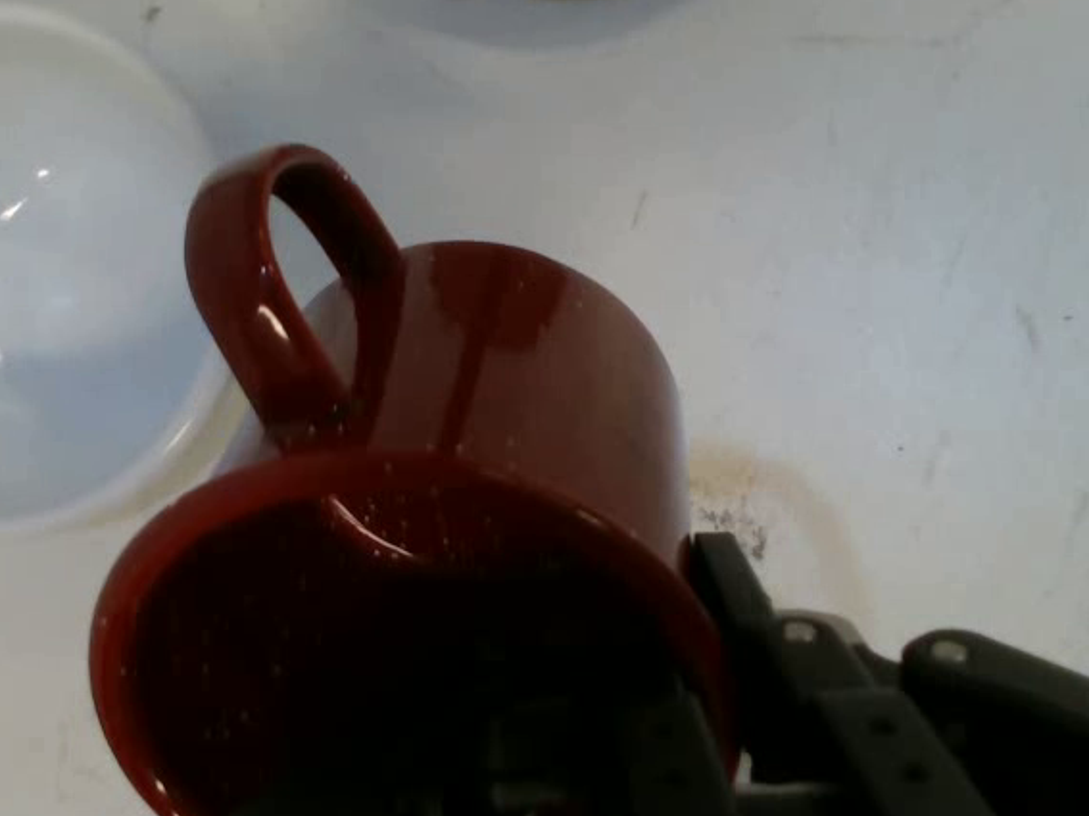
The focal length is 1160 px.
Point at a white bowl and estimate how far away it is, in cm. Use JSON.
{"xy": [16, 267], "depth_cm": 38.9}
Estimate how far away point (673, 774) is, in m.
0.103
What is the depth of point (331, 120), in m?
0.382
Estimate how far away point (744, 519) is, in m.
0.357
